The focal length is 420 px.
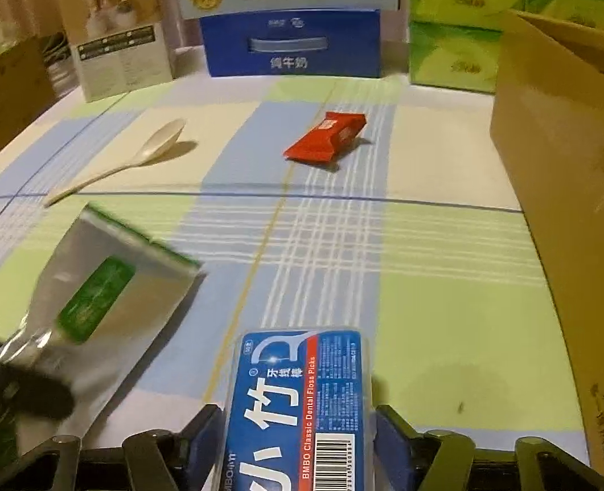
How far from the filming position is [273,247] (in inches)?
10.66

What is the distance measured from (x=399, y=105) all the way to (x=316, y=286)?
0.271 m

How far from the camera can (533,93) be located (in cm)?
24.7

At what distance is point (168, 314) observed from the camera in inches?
8.54

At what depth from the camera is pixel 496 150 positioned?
355 mm

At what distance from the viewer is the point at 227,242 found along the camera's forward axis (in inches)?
10.99

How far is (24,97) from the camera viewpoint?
107.2 centimetres

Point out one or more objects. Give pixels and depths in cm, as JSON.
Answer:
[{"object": "blue label", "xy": [298, 419], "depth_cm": 12.2}, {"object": "small product box", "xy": [116, 26], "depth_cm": 47.8}]

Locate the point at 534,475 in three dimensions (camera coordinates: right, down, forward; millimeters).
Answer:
(46, 42, 64)

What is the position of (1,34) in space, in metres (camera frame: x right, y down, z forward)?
(-0.991, -0.768, 1.048)

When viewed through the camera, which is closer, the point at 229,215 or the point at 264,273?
the point at 264,273

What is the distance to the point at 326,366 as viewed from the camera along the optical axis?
137 mm

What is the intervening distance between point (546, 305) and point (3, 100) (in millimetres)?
1336

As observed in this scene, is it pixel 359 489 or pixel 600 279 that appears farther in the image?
pixel 600 279

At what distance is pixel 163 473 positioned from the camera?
0.072 metres

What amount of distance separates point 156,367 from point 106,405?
34mm

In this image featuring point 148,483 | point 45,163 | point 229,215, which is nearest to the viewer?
point 148,483

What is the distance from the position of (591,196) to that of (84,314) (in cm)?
25.7
